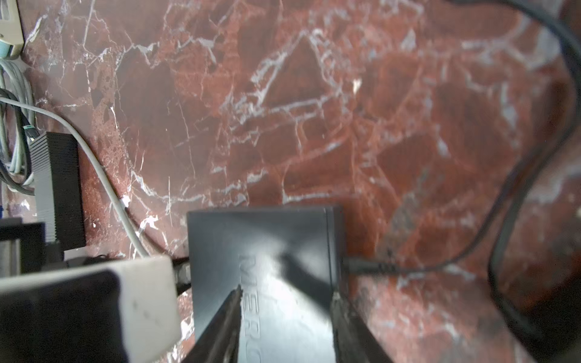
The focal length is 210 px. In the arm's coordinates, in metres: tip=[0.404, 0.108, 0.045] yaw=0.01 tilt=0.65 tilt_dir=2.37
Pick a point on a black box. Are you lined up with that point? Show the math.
Black box: at (273, 250)
Going straight down, the gripper lands at: (293, 285)
Error right in the picture ≈ -0.012 m
Error up in the picture ≈ 0.015 m
Picture right, in the arm's axes = (cos(yaw), sin(yaw)) = (cos(0.01), sin(0.01)) = (1.000, 0.010)
Picture up, in the arm's axes = (-sin(yaw), cos(yaw)) = (-0.010, 1.000)
Move = error right * picture right + error up * picture up = -0.012 * (1.000, 0.010) + 0.015 * (-0.010, 1.000) = (-0.012, 0.015) m
Target = tip + move = (0.404, 0.108) + (-0.012, 0.015) = (0.392, 0.123) m
Distance to move = sqrt((-0.012)^2 + 0.015^2) = 0.019 m
Lined up (within 0.02 m)? 0.019 < 0.02, so yes
